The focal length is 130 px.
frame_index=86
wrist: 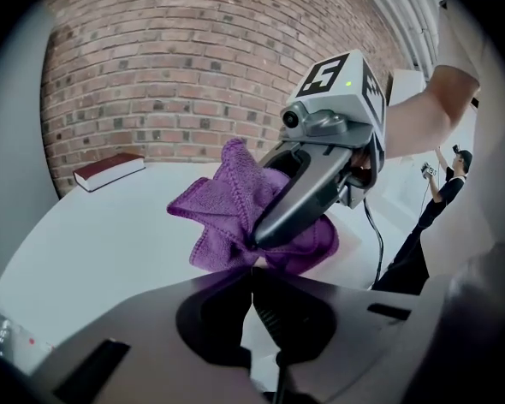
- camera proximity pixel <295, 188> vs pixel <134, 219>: pixel <295, 188>
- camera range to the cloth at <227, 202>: 4.0 inches
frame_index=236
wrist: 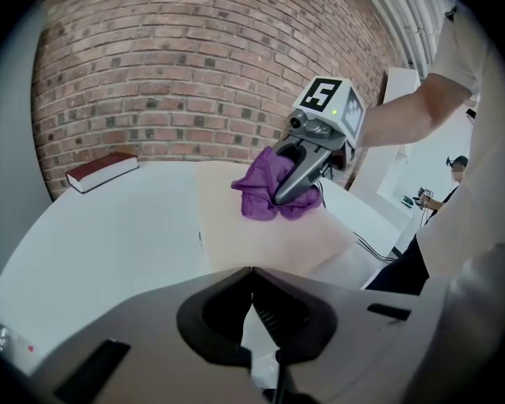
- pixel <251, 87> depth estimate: 18.1 inches
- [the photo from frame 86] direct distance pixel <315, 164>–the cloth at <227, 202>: 3.3 inches
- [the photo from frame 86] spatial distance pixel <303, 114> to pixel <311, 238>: 5.1 inches
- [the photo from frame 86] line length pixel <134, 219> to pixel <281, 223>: 10.7 inches
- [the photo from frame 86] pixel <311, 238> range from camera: 4.6 inches
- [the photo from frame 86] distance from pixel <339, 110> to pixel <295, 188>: 3.6 inches
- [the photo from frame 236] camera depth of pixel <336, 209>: 17.0 inches
